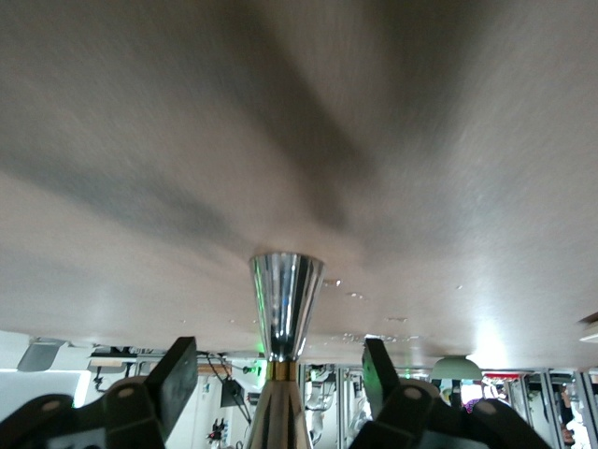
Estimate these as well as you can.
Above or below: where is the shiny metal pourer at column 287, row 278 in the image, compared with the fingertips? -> In the image, the shiny metal pourer at column 287, row 278 is above the fingertips.
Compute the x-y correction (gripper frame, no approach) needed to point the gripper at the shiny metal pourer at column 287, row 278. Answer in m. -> Aligning the claw with the shiny metal pourer at column 287, row 278 in the tool frame takes 0.003 m right and 0.037 m up.
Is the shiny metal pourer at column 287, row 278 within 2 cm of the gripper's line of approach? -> no
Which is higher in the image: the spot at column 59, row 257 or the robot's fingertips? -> The spot at column 59, row 257 is higher in the image.
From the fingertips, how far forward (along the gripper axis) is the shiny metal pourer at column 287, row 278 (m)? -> The shiny metal pourer at column 287, row 278 lies ahead of the gripper tips, along the gripper axis, by 0.014 m.
